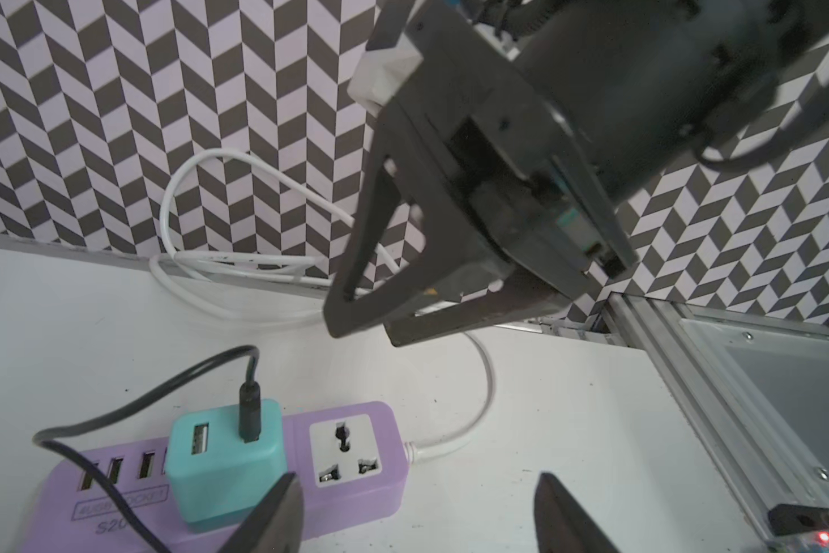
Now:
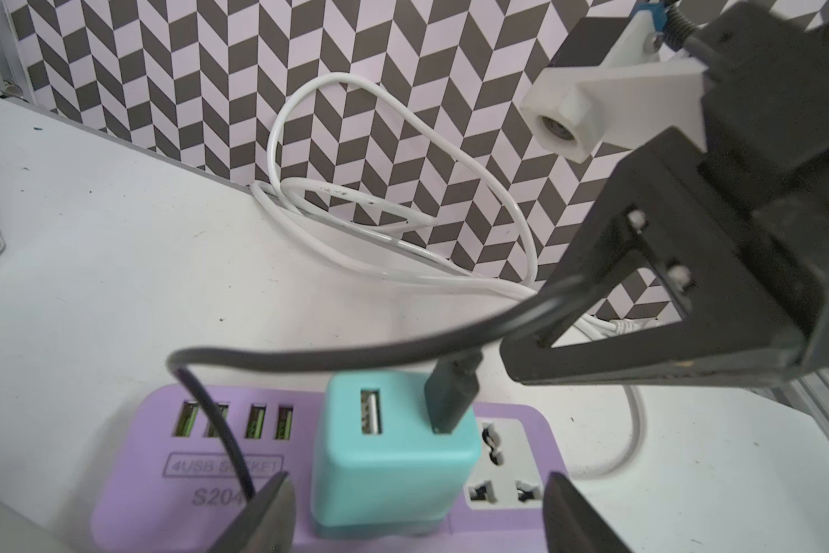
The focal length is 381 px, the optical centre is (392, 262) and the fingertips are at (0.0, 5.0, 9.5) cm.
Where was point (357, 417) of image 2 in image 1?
[190, 445]
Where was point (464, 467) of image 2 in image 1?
[270, 460]
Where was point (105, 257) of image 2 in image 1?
[15, 359]
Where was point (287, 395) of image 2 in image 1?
[164, 441]
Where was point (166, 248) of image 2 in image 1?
[72, 338]
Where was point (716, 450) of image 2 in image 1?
[556, 396]
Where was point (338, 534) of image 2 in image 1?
[210, 526]
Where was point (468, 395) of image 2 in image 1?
[253, 413]
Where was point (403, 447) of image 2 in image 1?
[222, 457]
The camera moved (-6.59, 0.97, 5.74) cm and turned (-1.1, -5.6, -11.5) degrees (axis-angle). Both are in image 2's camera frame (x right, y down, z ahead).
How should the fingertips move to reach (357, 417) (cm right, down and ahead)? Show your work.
In image 1: (190, 445)
Lens distortion: small
Corrected for the turn = (190, 445) rotated by (1.1, 5.6, 11.5) degrees = (207, 390)
Parallax in x = 207 - 357 = -150 px
Pixels from centre = 207 - 392 = -185 px
Depth = (focal length · move right - pixels from centre · move ahead) / parallax = (381 · (-6.59) - (-185) · 5.74) / (-150) = (-2510.79 - (-1061.9)) / (-150) = -1448.89 / (-150) = 9.7 cm
Right of the camera ≈ -0.9 cm
Down from the camera ≈ 3.7 cm
From the fingertips = (right, down, depth) - fingertips = (-0.9, 3.7, 9.7) - (0.0, 5.0, 9.5) = (-0.9, -1.3, 0.2) cm
If I closed now, would that point be between the fingertips? maybe
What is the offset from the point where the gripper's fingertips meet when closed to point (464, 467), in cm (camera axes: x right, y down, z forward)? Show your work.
In image 1: (270, 460)
Lens distortion: small
Corrected for the turn = (270, 460) rotated by (1.1, 5.6, 11.5) degrees = (276, 422)
Parallax in x = 276 - 464 = -188 px
Pixels from centre = 276 - 392 = -116 px
Depth = (focal length · move right - pixels from centre · move ahead) / parallax = (381 · (-6.59) - (-116) · 5.74) / (-188) = (-2510.79 - (-665.84)) / (-188) = -1844.95 / (-188) = 9.8 cm
Right of the camera ≈ 1.8 cm
Down from the camera ≈ 4.9 cm
From the fingertips = (right, down, depth) - fingertips = (1.8, 4.9, 9.8) - (0.0, 5.0, 9.5) = (1.8, -0.1, 0.3) cm
If I closed now, would that point be between the fingertips? yes
